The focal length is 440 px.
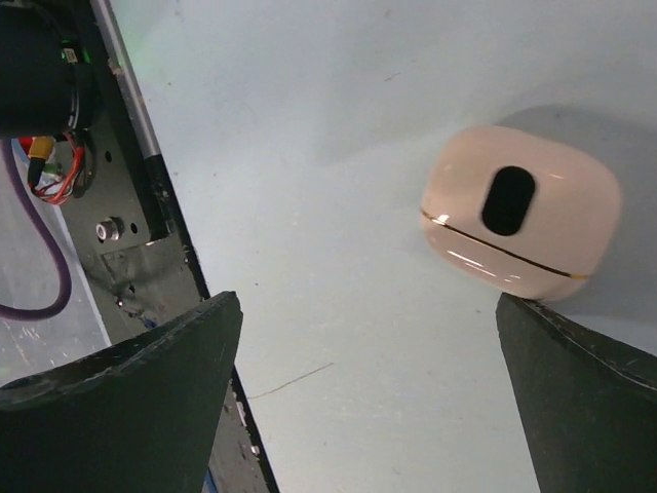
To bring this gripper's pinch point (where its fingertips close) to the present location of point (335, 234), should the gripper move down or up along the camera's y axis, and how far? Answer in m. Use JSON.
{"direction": "up", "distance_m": 0.023}

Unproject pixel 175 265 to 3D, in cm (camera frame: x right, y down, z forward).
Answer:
(-8.5, 1.1, 25.5)

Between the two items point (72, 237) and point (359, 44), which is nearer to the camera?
point (359, 44)

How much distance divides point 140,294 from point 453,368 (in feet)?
0.664

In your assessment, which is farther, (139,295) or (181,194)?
(139,295)

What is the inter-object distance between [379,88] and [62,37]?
0.561 ft

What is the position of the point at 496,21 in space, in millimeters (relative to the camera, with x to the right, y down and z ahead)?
(49, -66, 124)

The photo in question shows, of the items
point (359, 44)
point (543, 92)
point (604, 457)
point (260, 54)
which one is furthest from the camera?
point (260, 54)

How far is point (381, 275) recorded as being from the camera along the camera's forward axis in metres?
0.175

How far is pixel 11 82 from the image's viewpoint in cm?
21.3

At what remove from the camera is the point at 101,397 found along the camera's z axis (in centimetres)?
7.6

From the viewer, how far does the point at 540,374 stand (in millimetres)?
107

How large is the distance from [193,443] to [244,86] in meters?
0.140

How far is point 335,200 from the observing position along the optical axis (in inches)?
7.01

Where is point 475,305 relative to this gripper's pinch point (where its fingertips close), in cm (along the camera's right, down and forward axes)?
(3.9, 0.3, 0.5)

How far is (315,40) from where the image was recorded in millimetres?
163

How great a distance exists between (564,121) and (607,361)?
2.81 inches

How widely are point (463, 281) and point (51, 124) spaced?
0.711ft

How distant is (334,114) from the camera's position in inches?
6.57

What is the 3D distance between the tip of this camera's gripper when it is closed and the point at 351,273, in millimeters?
35

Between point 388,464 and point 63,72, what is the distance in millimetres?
244

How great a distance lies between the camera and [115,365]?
3.44 inches

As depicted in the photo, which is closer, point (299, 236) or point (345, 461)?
point (299, 236)

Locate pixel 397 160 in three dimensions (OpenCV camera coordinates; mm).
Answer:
(25, -31, 156)

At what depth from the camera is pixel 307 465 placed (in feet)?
0.786

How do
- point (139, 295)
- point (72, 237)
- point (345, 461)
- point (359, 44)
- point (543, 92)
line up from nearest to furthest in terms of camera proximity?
point (543, 92), point (359, 44), point (345, 461), point (139, 295), point (72, 237)

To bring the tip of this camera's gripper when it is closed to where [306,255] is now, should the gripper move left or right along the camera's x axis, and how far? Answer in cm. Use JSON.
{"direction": "left", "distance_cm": 2.3}
